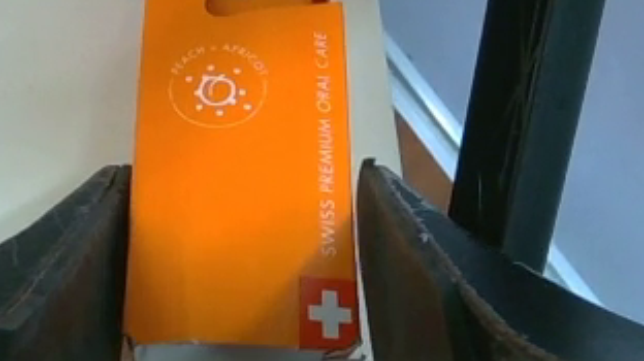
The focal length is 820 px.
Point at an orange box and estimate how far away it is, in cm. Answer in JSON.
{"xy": [242, 293], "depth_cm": 12.4}
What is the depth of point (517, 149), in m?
0.159
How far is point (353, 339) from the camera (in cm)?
12.2
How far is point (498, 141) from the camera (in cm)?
16.5
